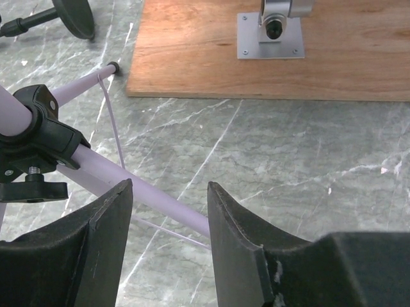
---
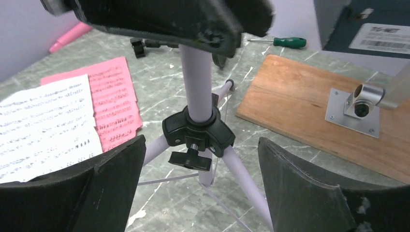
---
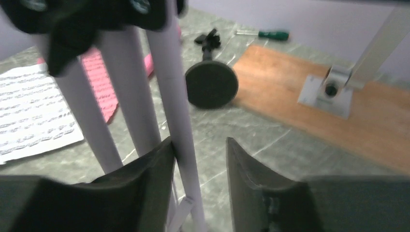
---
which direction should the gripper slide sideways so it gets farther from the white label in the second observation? Left
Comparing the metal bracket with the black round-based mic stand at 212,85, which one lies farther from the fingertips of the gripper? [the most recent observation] The metal bracket
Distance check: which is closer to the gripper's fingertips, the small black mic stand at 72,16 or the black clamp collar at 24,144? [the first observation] The black clamp collar
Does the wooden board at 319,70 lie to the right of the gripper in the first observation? Yes
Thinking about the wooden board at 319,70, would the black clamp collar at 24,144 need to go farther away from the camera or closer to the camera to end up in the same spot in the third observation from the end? Farther
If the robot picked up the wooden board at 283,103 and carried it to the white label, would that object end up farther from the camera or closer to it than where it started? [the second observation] Closer
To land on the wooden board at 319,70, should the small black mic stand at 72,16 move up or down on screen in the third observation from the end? Down
